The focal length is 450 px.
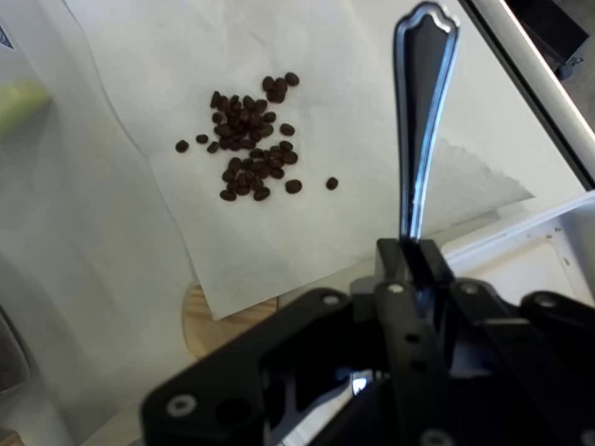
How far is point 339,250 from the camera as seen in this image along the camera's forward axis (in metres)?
0.320

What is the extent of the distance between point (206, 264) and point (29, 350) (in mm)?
170

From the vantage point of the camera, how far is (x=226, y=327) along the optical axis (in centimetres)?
33.8

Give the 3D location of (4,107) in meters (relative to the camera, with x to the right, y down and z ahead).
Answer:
(-0.201, -0.079, 0.325)

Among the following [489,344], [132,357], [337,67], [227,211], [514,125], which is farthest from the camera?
[132,357]

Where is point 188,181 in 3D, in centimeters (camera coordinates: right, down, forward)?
(-8.0, -3.1, 33.8)

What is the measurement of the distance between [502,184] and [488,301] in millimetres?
197

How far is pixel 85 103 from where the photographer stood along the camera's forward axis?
0.350 m

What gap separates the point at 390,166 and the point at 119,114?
20.2 cm

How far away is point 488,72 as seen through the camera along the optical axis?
0.288m

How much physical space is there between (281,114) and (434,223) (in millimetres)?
130

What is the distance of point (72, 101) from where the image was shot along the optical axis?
13.87 inches

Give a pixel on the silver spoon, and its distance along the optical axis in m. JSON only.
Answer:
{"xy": [424, 102], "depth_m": 0.144}

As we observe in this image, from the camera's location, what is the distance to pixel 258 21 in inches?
12.51

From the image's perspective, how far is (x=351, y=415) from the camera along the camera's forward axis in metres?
0.084

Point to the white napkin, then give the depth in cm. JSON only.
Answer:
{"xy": [306, 242], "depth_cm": 32.5}

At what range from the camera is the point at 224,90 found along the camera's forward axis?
0.326m

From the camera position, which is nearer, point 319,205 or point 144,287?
point 319,205

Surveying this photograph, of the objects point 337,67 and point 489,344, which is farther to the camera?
point 337,67
